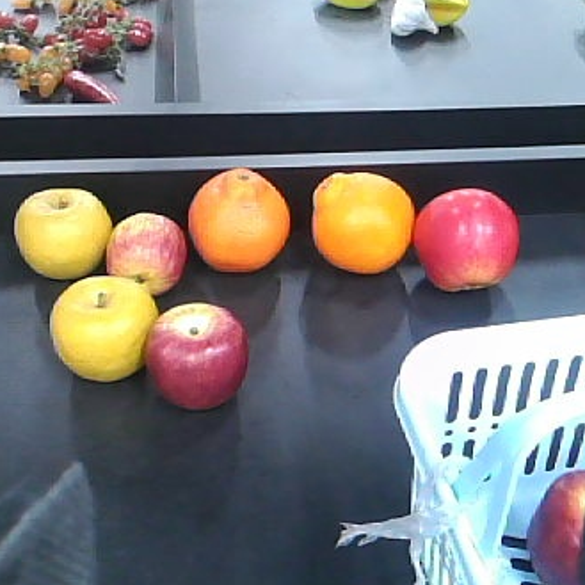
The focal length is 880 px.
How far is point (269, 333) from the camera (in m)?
0.748
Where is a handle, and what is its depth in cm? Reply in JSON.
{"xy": [488, 480], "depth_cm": 42.4}
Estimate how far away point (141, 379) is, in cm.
69.7
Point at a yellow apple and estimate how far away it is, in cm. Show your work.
Position in the image: (64, 226)
Edge pixels: (15, 233), (109, 233)
Apparent size = 109 - 15 = 94 px
Actual size: about 7.7 cm
Distance = focal length * actual size / apparent size = 880 * 7.7 / 94 = 72.1 cm
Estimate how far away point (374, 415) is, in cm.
68.3
